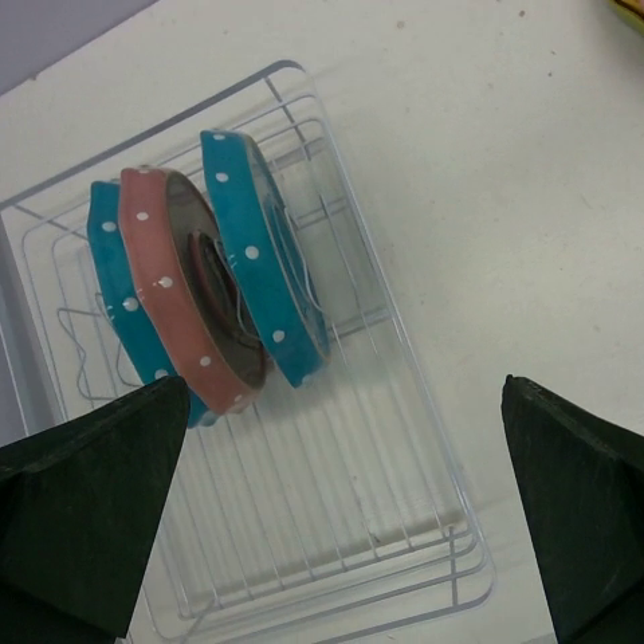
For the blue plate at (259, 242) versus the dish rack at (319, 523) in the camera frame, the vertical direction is up.
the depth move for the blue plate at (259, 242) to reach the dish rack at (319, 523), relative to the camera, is farther
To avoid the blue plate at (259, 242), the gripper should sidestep right.
